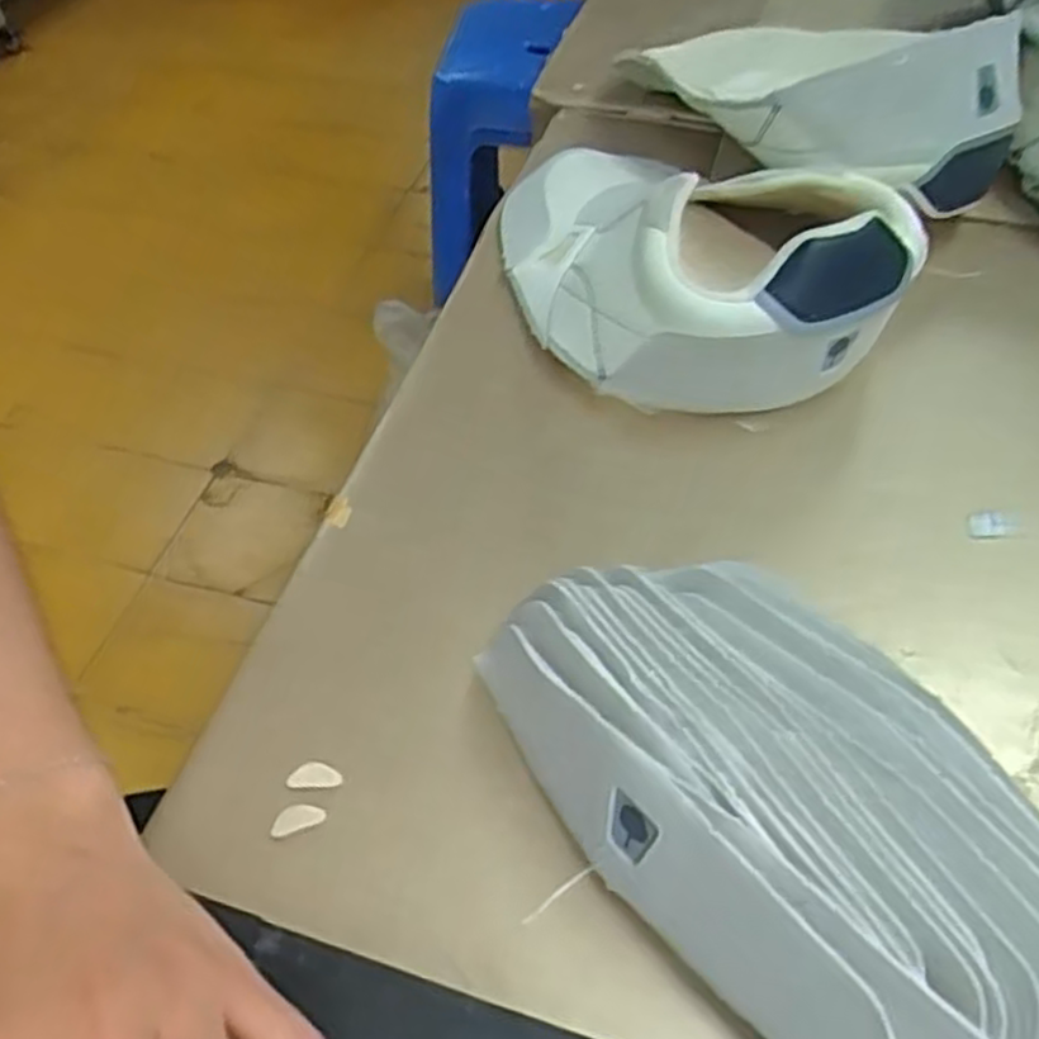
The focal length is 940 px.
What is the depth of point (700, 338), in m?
0.44
